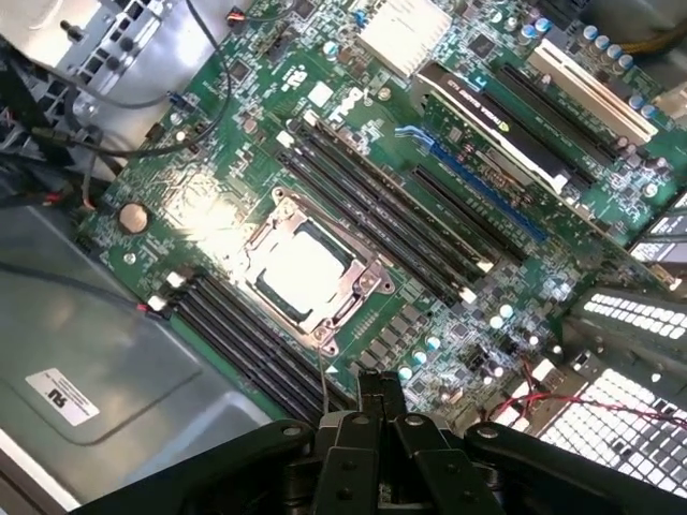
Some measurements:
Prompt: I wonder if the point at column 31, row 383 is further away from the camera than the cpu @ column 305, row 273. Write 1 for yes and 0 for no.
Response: 0

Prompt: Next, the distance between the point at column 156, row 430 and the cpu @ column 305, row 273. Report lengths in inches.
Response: 4.8 in

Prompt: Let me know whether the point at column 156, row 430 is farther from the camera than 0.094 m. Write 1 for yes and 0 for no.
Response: 1

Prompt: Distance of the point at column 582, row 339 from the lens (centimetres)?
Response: 26.6 cm

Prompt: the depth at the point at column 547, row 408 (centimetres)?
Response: 24.5 cm

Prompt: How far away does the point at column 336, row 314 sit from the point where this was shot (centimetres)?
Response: 27.5 cm

